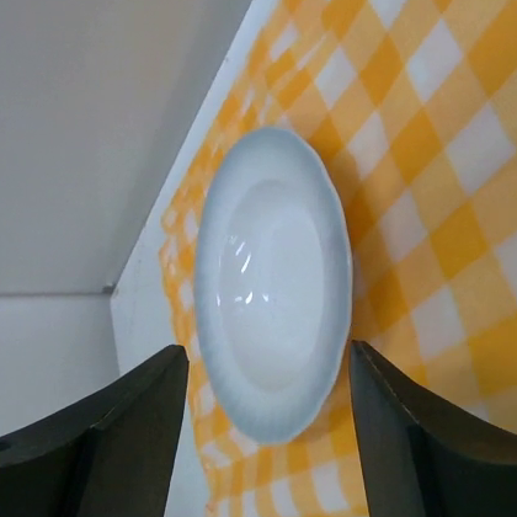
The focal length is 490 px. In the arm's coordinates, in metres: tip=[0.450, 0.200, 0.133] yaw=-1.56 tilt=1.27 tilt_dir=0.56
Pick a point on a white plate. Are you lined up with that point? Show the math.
White plate: at (275, 265)
Spot straight below the gripper: (453, 345)
Offset right in the picture ≈ -0.133 m
Offset up in the picture ≈ 0.047 m
Picture right, in the arm's axes = (cos(yaw), sin(yaw)) = (cos(-1.56), sin(-1.56)) = (0.011, -1.000)
Picture up, in the arm's axes = (-sin(yaw), cos(yaw)) = (1.000, 0.011)
Move = offset right × picture right + offset up × picture up = -0.133 × (0.011, -1.000) + 0.047 × (1.000, 0.011) = (0.046, 0.134) m
New position = tip + move = (0.450, 0.200) + (0.046, 0.134) = (0.496, 0.334) m
Length of the move = √(0.046² + 0.134²) = 0.142 m
Lined up (within 0.02 m)? 0.142 ≥ 0.02, so no
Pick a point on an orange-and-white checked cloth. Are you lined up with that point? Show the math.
Orange-and-white checked cloth: at (491, 129)
Spot straight below the gripper: (453, 345)
Offset right in the picture ≈ 0.022 m
Offset up in the picture ≈ 0.080 m
Picture right, in the arm's axes = (cos(yaw), sin(yaw)) = (cos(-1.56), sin(-1.56)) = (0.011, -1.000)
Picture up, in the arm's axes = (-sin(yaw), cos(yaw)) = (1.000, 0.011)
Move = offset right × picture right + offset up × picture up = 0.022 × (0.011, -1.000) + 0.080 × (1.000, 0.011) = (0.080, -0.021) m
New position = tip + move = (0.450, 0.200) + (0.080, -0.021) = (0.530, 0.179) m
Length of the move = √(0.080² + (-0.021)²) = 0.083 m
Lined up (within 0.02 m)? 0.083 ≥ 0.02, so no
